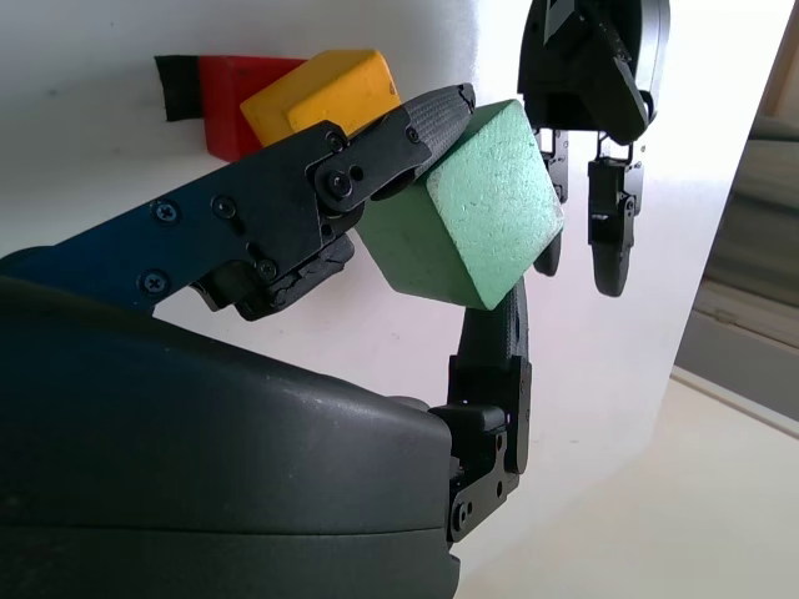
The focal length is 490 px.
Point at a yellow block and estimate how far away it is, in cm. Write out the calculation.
Location: (345, 87)
Endpoints: (260, 139), (385, 64)
Span in the image = sqrt((385 - 260)^2 + (139 - 64)^2) = 146 px
Real span ≈ 6.1 cm
Distance = focal length * real span / span in the image = 490 * 6.1 / 146 = 20.5 cm
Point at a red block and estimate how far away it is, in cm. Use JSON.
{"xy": [231, 80], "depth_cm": 20.6}
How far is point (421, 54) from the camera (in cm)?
30.7
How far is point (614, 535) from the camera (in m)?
0.82
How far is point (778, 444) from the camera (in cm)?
103.2
